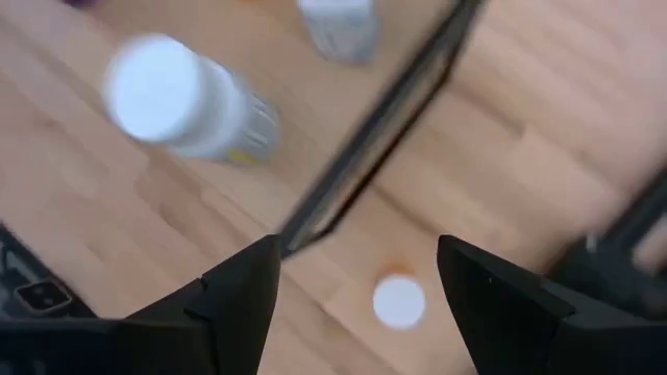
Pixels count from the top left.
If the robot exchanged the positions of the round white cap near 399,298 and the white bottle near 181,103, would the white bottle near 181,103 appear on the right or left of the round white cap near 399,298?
right
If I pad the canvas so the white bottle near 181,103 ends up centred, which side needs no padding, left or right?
right
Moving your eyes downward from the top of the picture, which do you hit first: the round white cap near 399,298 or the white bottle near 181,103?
the white bottle
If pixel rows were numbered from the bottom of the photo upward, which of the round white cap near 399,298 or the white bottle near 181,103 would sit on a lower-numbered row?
the round white cap
